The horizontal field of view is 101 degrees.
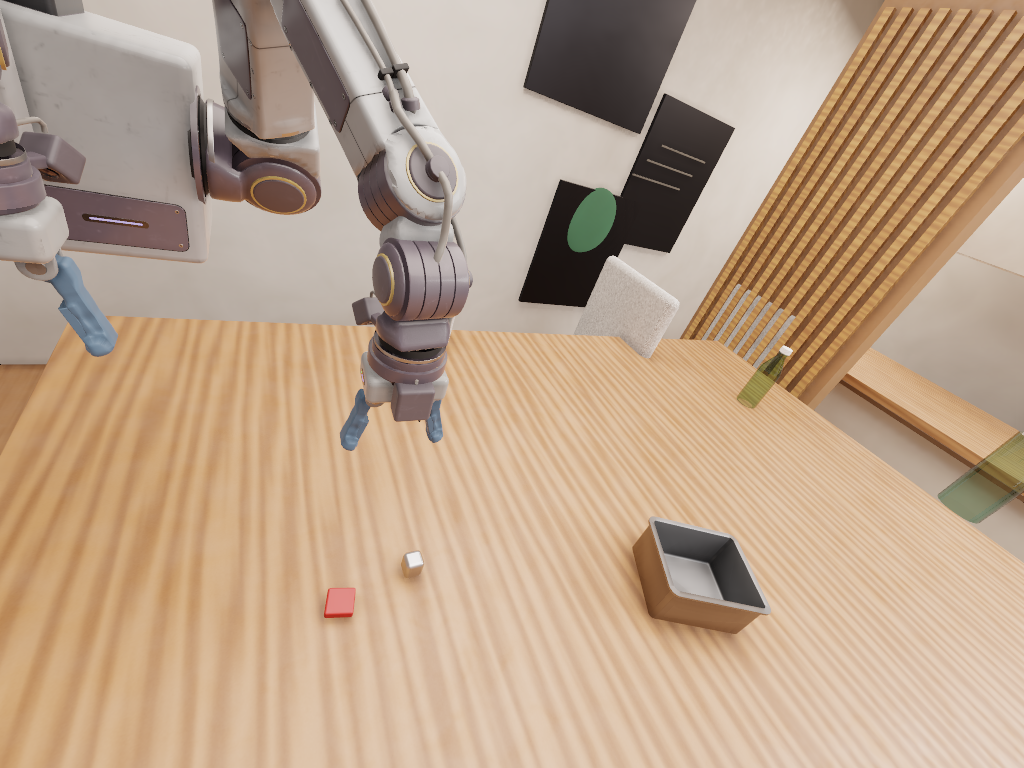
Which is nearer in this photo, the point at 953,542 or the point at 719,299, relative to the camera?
the point at 953,542

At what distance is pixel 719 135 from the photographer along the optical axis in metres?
2.536

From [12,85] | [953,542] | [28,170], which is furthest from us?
[953,542]

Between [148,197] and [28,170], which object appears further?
[148,197]

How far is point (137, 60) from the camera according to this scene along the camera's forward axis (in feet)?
1.267

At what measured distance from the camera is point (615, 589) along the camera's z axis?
2.241ft

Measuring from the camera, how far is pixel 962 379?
8.927 ft

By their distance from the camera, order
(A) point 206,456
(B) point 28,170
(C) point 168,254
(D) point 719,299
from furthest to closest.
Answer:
(D) point 719,299, (A) point 206,456, (C) point 168,254, (B) point 28,170

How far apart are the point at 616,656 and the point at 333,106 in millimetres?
706

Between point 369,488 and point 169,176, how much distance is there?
0.478m

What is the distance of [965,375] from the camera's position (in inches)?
106.65

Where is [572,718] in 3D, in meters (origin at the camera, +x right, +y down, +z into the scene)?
(0.074, 0.408, 0.517)

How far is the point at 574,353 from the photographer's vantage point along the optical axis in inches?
52.37

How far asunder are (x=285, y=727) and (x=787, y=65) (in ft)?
11.519

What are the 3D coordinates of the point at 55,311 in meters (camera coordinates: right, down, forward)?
(-1.820, -0.289, 1.691)

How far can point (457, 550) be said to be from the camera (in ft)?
2.139

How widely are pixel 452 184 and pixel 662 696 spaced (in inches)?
26.38

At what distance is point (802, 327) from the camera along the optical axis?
1.725 meters

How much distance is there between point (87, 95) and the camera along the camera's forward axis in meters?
0.386

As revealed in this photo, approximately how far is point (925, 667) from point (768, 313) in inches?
54.50

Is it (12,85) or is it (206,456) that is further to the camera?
(206,456)

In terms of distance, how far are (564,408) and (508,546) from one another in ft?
1.469

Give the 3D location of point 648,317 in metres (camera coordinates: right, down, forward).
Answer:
(0.463, -0.226, 1.440)
